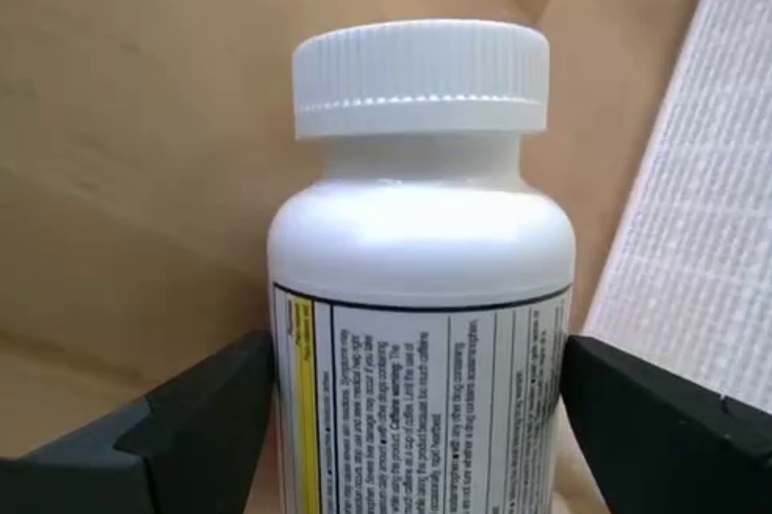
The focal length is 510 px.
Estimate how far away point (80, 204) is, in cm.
9.6
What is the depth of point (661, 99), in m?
0.150
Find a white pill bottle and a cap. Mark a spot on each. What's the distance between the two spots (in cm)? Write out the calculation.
White pill bottle: at (412, 292), depth: about 8.0 cm
Cap: at (423, 74), depth: about 7.9 cm
Gap across the image: about 3.4 cm
Depth gap = 8.0 - 7.9 = 0.1 cm
Straight-line distance = sqrt(gap across the image^2 + depth gap^2) = sqrt(3.4^2 + 0.1^2) = 3.4 cm
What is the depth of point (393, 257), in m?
0.080
